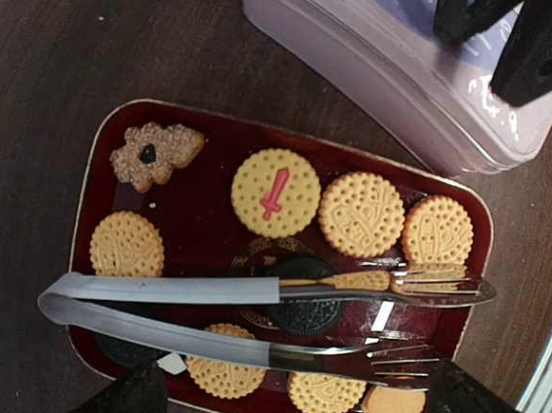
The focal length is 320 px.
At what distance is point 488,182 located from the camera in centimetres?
18.0

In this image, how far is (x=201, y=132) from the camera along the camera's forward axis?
173mm

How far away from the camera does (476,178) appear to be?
7.09 inches

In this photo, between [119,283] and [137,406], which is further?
[119,283]

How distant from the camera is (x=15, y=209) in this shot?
0.180 metres

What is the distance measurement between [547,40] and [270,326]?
0.183 m

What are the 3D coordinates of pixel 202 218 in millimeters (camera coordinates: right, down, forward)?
(-41, 7, 177)

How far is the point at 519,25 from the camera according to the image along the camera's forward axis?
6.2 cm

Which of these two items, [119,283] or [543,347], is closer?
[119,283]

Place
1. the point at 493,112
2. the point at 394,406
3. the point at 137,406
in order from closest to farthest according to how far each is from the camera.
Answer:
the point at 137,406 → the point at 493,112 → the point at 394,406

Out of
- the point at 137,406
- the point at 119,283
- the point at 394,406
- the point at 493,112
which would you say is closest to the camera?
the point at 137,406

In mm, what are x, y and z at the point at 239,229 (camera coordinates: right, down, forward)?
(-20, 13, 177)

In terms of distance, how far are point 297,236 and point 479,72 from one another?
126 millimetres

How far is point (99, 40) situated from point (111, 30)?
11 mm

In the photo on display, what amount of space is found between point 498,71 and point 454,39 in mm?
42

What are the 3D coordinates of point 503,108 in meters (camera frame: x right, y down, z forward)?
(0.098, -0.044, 0.111)

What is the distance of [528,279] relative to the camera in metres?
0.181

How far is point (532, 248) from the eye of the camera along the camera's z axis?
0.181m

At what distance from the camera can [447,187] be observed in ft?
0.536

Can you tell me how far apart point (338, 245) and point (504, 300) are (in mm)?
138

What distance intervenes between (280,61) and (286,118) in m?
0.037

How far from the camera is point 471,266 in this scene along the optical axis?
167 mm

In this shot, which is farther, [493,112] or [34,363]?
[34,363]
